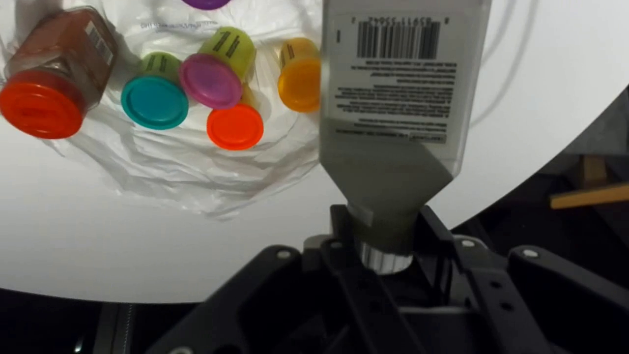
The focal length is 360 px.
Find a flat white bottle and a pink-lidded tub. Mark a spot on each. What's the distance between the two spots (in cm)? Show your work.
Flat white bottle: at (393, 88), depth ≈ 12.7 cm
Pink-lidded tub: at (214, 79), depth ≈ 28.4 cm
Gap in the image plane ≈ 11.7 cm
Depth gap = 28.4 - 12.7 = 15.7 cm
Straight-line distance = sqrt(gap in the image plane^2 + depth gap^2) = sqrt(11.7^2 + 15.7^2) = 19.6 cm
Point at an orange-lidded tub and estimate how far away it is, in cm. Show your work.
Location: (236, 127)
Opposite edges: (215, 143), (257, 107)
Apparent span = sqrt((257 - 215)^2 + (143 - 107)^2) = 55 px
Real span ≈ 5.3 cm
Depth = focal length * real span / apparent span = 360 * 5.3 / 55 = 34.7 cm
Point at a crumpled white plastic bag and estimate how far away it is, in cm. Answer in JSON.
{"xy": [162, 169], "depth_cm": 36.0}
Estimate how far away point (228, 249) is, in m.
0.578
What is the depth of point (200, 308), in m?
0.095
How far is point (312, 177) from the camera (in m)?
0.477
